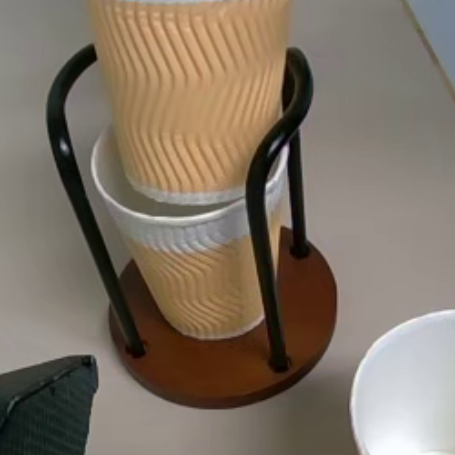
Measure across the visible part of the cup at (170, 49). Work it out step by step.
Real size ≈ 5.6 cm
Endpoints: (98, 55), (287, 41)
Apparent size = √((287 - 98)² + (55 - 41)²) = 190 px
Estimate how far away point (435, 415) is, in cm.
25.9
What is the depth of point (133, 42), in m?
0.201
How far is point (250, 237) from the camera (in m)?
0.254
